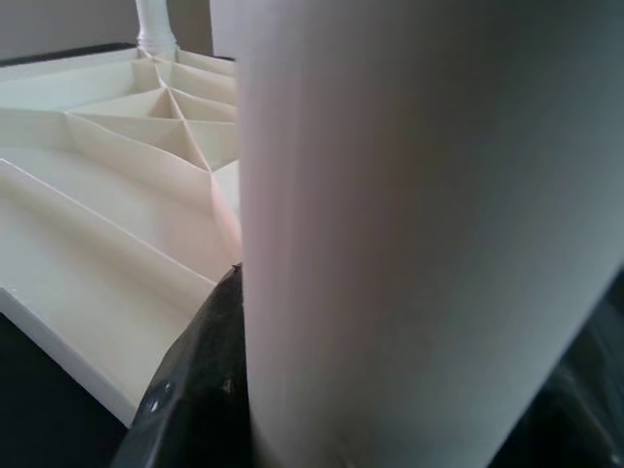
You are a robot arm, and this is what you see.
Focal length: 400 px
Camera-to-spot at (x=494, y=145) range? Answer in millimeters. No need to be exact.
44 millimeters from the camera.

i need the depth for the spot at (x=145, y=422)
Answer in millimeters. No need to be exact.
57 millimeters or so.

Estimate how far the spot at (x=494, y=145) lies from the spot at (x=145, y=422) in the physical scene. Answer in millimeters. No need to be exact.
Looks like 59 millimeters.

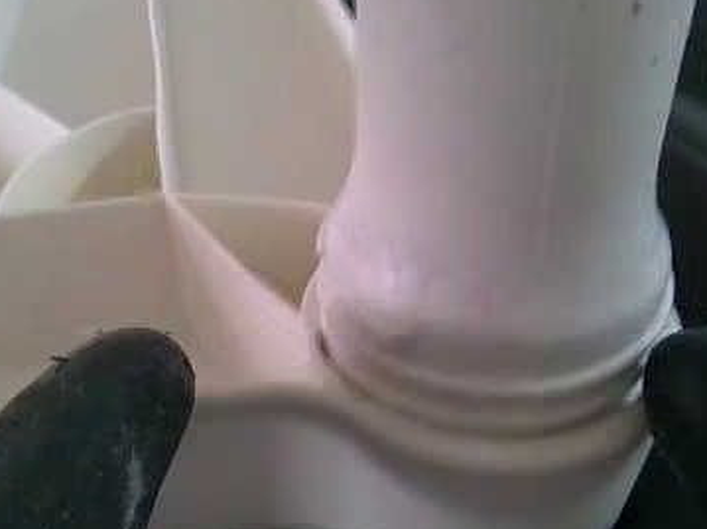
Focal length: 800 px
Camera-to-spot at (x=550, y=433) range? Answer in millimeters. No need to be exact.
98 millimeters from the camera.

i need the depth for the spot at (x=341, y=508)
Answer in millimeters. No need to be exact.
111 millimeters or so.

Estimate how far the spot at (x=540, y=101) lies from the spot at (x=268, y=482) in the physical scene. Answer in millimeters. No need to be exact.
Looks like 64 millimeters.

